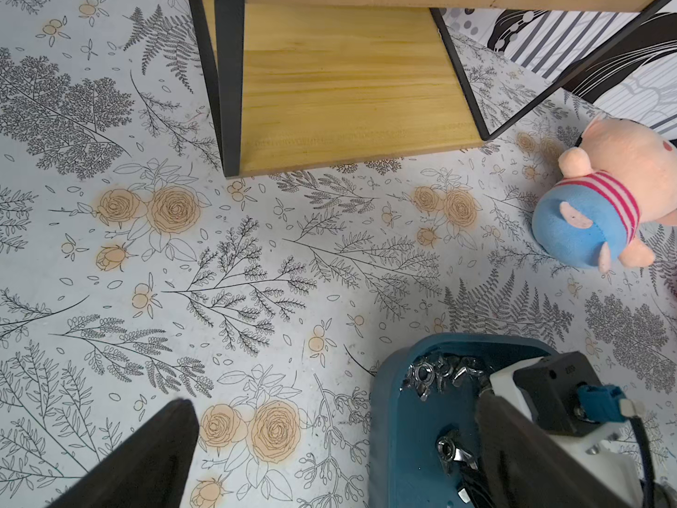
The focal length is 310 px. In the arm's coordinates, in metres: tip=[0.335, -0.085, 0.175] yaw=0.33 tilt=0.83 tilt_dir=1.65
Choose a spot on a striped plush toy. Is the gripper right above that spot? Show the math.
Striped plush toy: at (624, 185)
Going straight down, the gripper lands at: (272, 370)
Error right in the image: about 0.337 m
Error up in the image: about 0.161 m
Image right, in the arm's axes = (cos(yaw), sin(yaw)) = (cos(0.33), sin(0.33)) = (0.946, 0.324)
Image up, in the arm's axes = (-sin(yaw), cos(yaw)) = (-0.324, 0.946)
Move = error right * image right + error up * image up = 0.337 * (0.946, 0.324) + 0.161 * (-0.324, 0.946) = (0.267, 0.261) m
New position = tip + move = (0.335, -0.085) + (0.267, 0.261) = (0.602, 0.176) m
Length of the move = sqrt(0.267^2 + 0.261^2) = 0.373 m
Lined up (within 0.02 m)? 0.373 >= 0.02, so no
